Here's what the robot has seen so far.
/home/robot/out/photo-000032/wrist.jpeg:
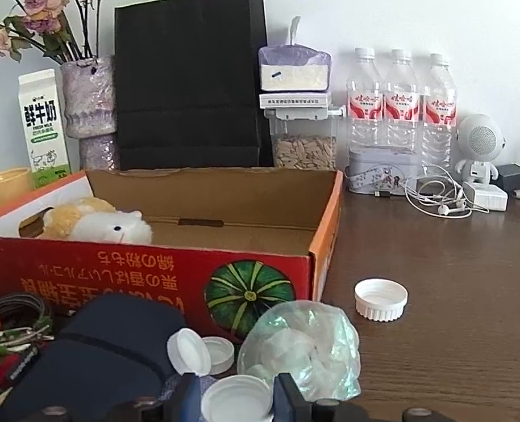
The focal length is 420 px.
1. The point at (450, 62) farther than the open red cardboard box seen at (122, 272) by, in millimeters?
The extra depth of the point at (450, 62) over the open red cardboard box seen at (122, 272) is 378 millimetres.
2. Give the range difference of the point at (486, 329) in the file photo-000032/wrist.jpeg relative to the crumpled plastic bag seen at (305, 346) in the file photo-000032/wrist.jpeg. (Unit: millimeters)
Along the optical axis, the point at (486, 329) in the file photo-000032/wrist.jpeg lies beyond the crumpled plastic bag seen at (305, 346) in the file photo-000032/wrist.jpeg by 89 millimetres.
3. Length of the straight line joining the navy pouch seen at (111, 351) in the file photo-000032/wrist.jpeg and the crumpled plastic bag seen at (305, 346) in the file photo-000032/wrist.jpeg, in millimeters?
As the crow flies, the navy pouch seen at (111, 351) in the file photo-000032/wrist.jpeg to the crumpled plastic bag seen at (305, 346) in the file photo-000032/wrist.jpeg is 101 millimetres.
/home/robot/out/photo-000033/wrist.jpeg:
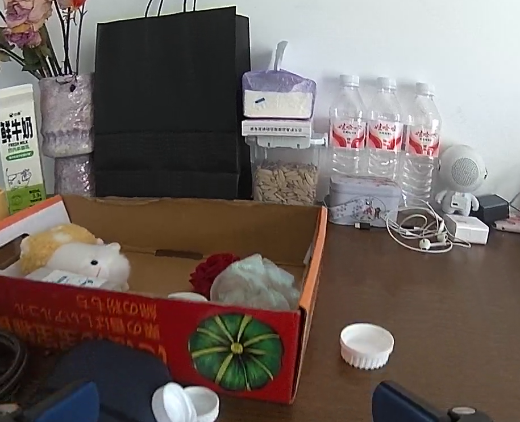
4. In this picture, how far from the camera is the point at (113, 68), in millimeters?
Judging by eye, the point at (113, 68) is 654 millimetres from the camera.
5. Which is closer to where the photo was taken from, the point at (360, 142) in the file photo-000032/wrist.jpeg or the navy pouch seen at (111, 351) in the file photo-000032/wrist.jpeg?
Of the point at (360, 142) in the file photo-000032/wrist.jpeg and the navy pouch seen at (111, 351) in the file photo-000032/wrist.jpeg, the lower depth value goes to the navy pouch seen at (111, 351) in the file photo-000032/wrist.jpeg.
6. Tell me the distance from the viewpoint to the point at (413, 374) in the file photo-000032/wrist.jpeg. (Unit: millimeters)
The point at (413, 374) in the file photo-000032/wrist.jpeg sits 241 millimetres from the camera.
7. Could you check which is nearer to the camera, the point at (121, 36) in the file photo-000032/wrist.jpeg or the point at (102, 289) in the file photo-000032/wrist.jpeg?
Comparing the point at (121, 36) in the file photo-000032/wrist.jpeg and the point at (102, 289) in the file photo-000032/wrist.jpeg, the smaller distance from the camera belongs to the point at (102, 289) in the file photo-000032/wrist.jpeg.
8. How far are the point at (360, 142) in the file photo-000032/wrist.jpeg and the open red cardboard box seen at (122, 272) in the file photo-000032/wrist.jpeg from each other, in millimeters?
The direct distance between the point at (360, 142) in the file photo-000032/wrist.jpeg and the open red cardboard box seen at (122, 272) in the file photo-000032/wrist.jpeg works out to 504 millimetres.
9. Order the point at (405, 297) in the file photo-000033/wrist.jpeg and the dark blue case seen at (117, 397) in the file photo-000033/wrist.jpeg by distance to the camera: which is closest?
Of the point at (405, 297) in the file photo-000033/wrist.jpeg and the dark blue case seen at (117, 397) in the file photo-000033/wrist.jpeg, the shallower in depth is the dark blue case seen at (117, 397) in the file photo-000033/wrist.jpeg.
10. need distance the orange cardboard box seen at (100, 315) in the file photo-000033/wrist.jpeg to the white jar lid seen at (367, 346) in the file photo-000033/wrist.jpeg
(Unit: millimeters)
The distance of the orange cardboard box seen at (100, 315) in the file photo-000033/wrist.jpeg from the white jar lid seen at (367, 346) in the file photo-000033/wrist.jpeg is about 195 millimetres.
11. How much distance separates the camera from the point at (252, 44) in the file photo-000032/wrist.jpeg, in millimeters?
The point at (252, 44) in the file photo-000032/wrist.jpeg has a depth from the camera of 621 millimetres.
